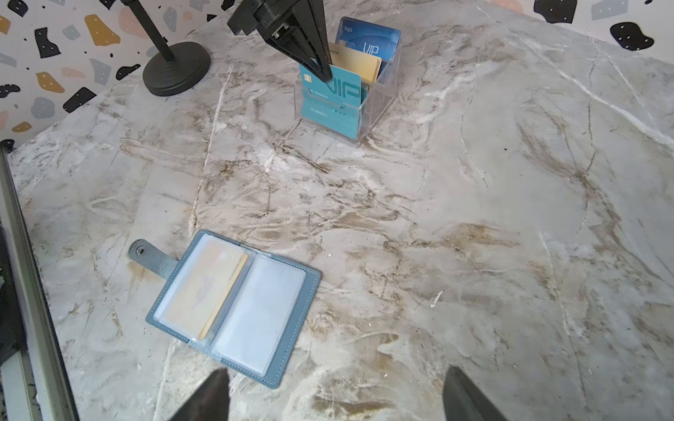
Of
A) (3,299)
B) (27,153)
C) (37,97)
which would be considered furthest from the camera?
(37,97)

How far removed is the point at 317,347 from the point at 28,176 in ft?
1.681

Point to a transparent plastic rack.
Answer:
[377,106]

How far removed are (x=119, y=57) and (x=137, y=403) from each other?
58.5cm

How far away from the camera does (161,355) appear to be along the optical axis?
296 mm

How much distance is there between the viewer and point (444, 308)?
272 millimetres

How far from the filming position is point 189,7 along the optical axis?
610mm

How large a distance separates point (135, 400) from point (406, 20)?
0.571 m

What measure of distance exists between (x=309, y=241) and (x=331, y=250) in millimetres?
27

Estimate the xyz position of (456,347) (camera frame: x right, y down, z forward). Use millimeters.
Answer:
(100, 108, 256)

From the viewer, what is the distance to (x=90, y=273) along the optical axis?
35.6 cm

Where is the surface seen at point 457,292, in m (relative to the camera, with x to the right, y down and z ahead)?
(0.110, 0.070, 0.277)

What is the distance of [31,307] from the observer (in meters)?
0.344

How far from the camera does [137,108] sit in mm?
492

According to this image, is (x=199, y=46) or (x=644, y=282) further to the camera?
(x=199, y=46)

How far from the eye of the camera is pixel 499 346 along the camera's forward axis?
9.90 inches

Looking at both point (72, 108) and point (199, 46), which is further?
point (72, 108)

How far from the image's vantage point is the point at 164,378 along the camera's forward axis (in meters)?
0.285
